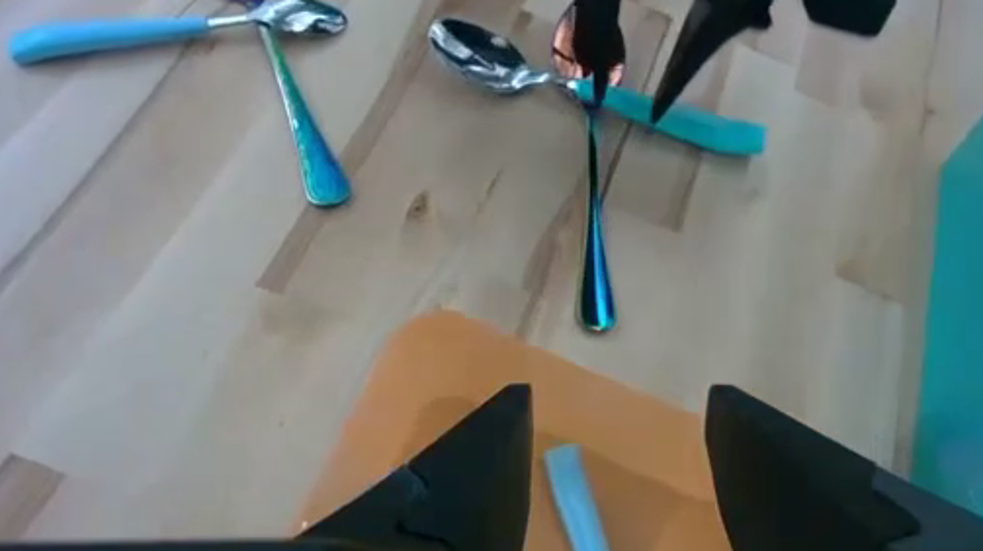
Q: Could you check whether the gripper is right or left of the pale blue handle at (47, 42) in this image?
A: right
Q: In which vertical direction within the image would the gripper move toward the pale blue handle at (47, 42)?
A: up
